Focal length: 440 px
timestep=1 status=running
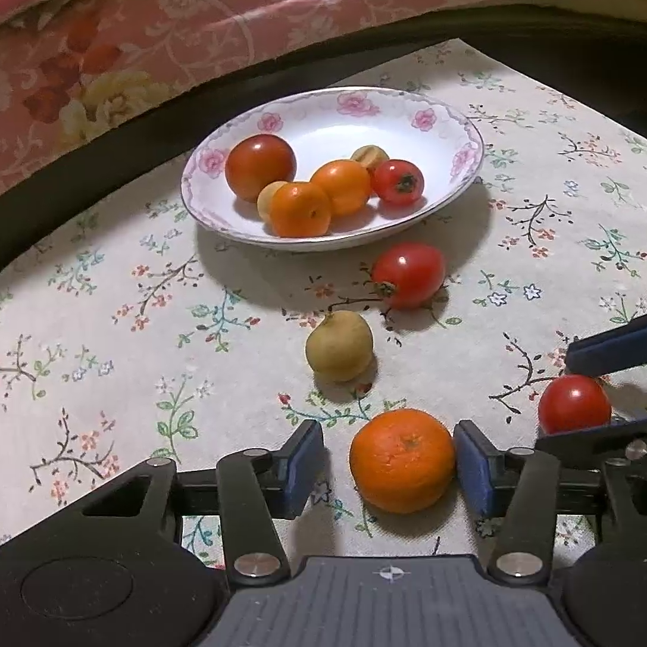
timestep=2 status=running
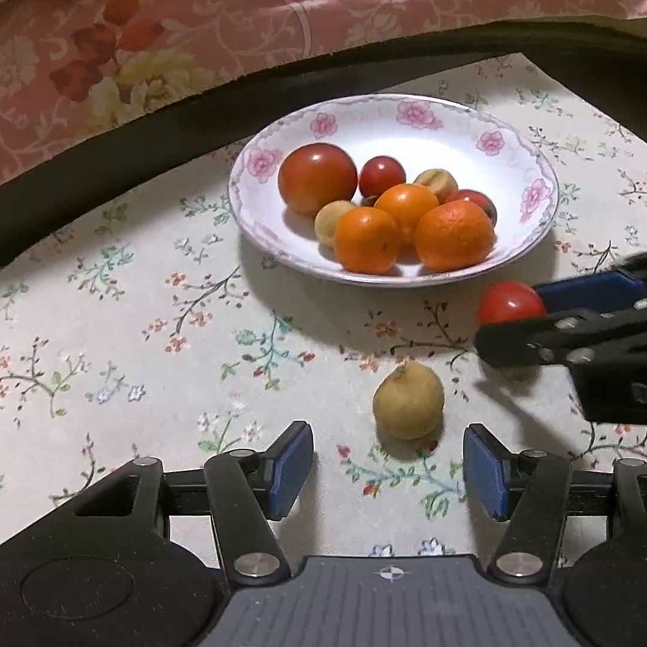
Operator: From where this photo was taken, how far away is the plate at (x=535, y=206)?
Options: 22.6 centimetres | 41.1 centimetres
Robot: 22.6 centimetres
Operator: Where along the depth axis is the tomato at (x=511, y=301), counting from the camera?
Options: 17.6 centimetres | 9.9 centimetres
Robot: 17.6 centimetres
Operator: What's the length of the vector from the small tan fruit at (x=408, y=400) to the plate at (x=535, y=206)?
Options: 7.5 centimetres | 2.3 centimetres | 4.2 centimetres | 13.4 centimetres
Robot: 13.4 centimetres
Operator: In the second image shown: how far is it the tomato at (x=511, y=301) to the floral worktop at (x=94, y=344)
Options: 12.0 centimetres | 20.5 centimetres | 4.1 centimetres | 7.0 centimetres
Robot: 20.5 centimetres
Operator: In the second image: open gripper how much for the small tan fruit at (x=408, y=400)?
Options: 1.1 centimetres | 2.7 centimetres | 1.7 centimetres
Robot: 2.7 centimetres
